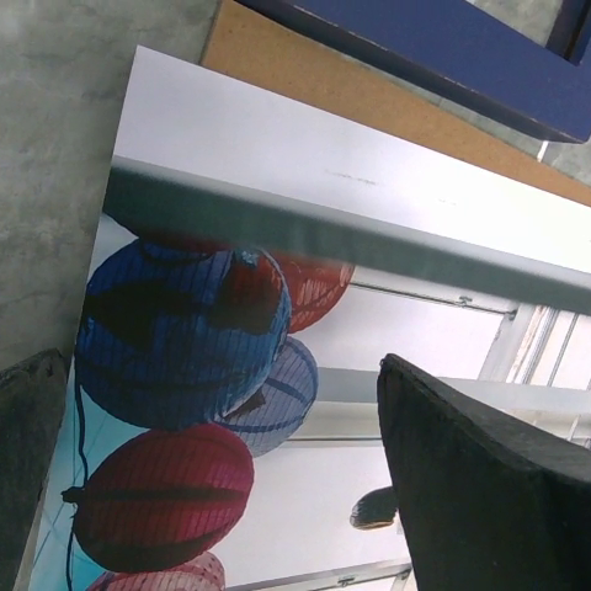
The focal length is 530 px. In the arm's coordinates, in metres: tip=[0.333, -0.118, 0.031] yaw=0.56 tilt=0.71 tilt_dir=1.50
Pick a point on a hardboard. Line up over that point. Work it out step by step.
Hardboard: at (255, 52)
Going straight down, the gripper lands at: (183, 326)
Offset right in the picture: about 0.018 m
Offset up in the picture: about 0.082 m
Picture right, in the arm's axes = (cos(yaw), sin(yaw)) = (cos(0.56), sin(0.56)) = (0.847, 0.531)
Picture up, in the arm's axes = (-sin(yaw), cos(yaw)) = (-0.531, 0.847)
Move = offset right * picture right + offset up * picture up = 0.018 * (0.847, 0.531) + 0.082 * (-0.531, 0.847) = (-0.028, 0.079) m
Goal = tip + move = (0.333, -0.118) + (-0.028, 0.079) = (0.305, -0.039) m
Length of the move = sqrt((-0.028)^2 + 0.079^2) = 0.084 m
Lined up before moving (within 0.02 m)? 0.084 >= 0.02, so no
